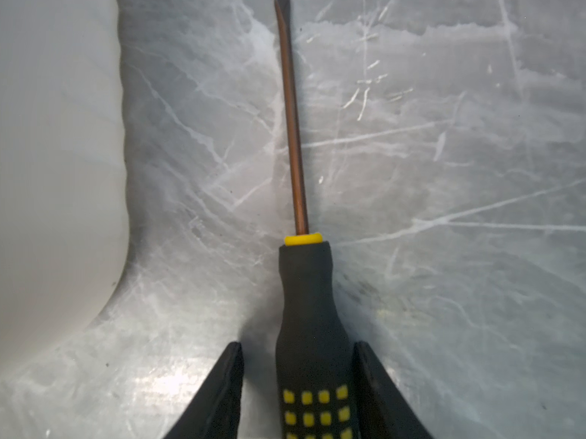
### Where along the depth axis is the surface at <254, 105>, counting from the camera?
10.2 centimeters.

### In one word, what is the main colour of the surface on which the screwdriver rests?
Grey

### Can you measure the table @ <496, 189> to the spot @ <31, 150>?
14.3 centimeters.

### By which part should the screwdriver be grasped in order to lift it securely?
By its thick handle.

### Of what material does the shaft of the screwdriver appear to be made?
The shaft appears to be made of metal.

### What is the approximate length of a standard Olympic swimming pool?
A standard Olympic swimming pool is 50 metres long.

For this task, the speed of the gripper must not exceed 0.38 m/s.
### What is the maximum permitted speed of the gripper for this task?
0.38 m/s

